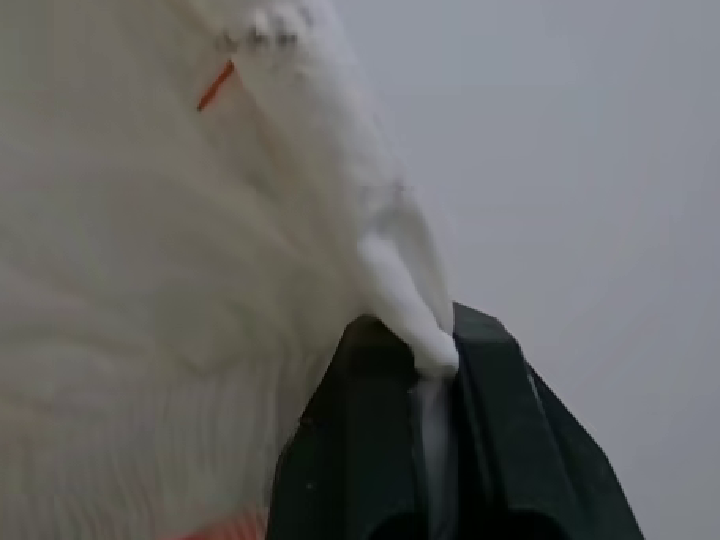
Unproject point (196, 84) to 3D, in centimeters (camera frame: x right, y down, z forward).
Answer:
(-2.0, -2.3, 7.7)

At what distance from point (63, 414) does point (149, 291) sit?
2.8 cm

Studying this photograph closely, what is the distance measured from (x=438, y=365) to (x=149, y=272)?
5.3cm

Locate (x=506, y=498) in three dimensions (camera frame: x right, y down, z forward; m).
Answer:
(0.014, 0.022, 0.061)

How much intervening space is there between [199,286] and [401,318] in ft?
0.131

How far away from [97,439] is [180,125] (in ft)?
0.189

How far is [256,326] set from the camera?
9.6 cm

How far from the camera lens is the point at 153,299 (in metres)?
0.102

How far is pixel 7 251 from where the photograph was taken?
105 mm

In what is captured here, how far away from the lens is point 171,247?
9.8cm

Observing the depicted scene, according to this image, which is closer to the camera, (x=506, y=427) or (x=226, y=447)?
(x=506, y=427)

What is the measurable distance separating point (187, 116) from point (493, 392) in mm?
52

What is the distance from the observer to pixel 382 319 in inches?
2.91

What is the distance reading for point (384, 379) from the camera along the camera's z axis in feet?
0.230

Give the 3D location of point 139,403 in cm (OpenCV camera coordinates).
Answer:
(-3.7, 2.2, 10.4)

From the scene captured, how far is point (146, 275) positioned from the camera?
0.102 metres

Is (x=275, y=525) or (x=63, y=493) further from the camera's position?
(x=63, y=493)

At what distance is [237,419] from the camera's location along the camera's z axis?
97mm

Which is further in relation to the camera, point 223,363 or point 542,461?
point 223,363

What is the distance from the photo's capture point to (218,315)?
9.9cm

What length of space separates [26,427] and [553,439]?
0.301 ft
